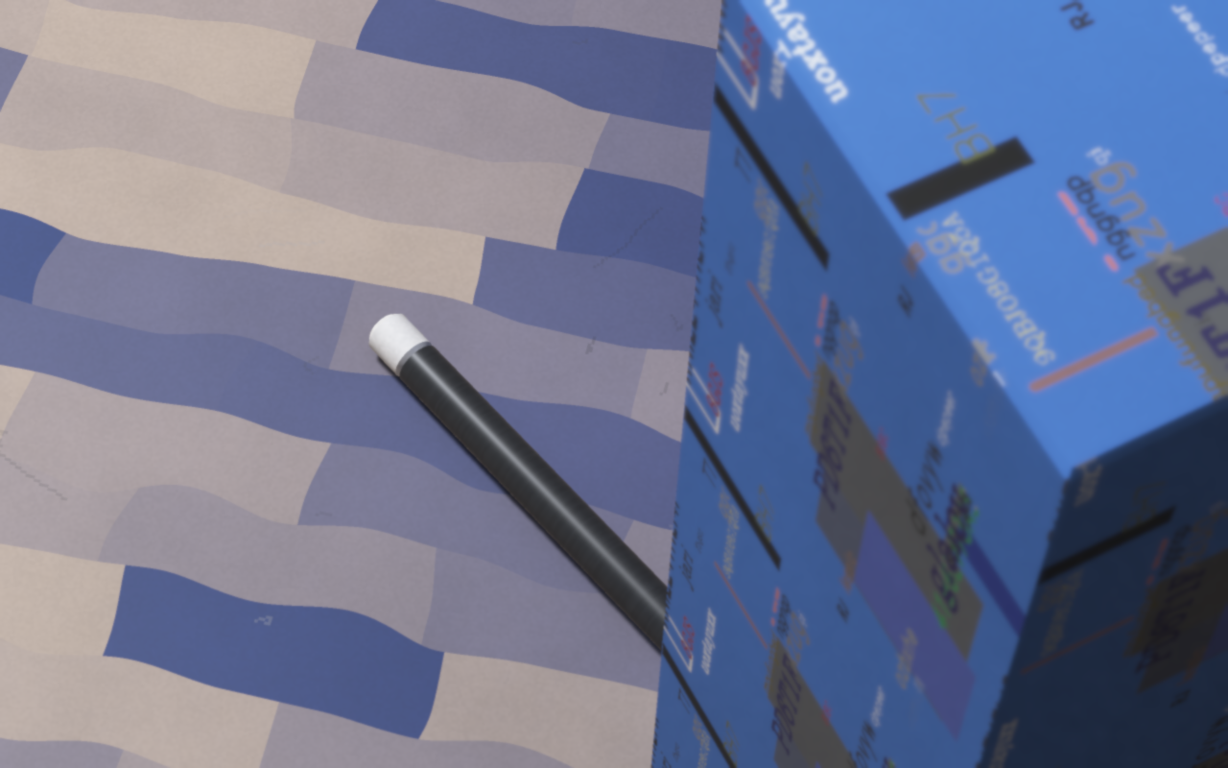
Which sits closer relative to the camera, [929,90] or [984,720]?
[929,90]

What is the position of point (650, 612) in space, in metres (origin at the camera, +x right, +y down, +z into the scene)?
(0.006, 0.035, 0.484)

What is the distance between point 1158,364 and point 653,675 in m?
0.222

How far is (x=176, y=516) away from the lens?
1.634ft

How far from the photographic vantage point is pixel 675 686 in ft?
1.380

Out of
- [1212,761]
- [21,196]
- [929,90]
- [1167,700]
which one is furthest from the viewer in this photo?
[21,196]

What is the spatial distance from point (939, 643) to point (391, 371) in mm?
211

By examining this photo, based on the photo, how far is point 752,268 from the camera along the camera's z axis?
1.053 ft

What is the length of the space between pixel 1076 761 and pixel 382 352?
0.198 meters

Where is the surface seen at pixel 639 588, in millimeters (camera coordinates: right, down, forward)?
(4, 31, 485)

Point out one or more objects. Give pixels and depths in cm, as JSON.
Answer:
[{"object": "pen", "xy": [523, 473], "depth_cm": 49.5}]

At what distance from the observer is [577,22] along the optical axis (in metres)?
0.549

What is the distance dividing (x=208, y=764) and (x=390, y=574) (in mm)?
42

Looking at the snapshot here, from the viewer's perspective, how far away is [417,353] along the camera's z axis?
0.505 metres

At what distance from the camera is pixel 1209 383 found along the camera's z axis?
0.894 feet

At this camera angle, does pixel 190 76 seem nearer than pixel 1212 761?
No

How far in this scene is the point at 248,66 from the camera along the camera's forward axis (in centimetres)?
54.2

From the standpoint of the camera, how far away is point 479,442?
499mm
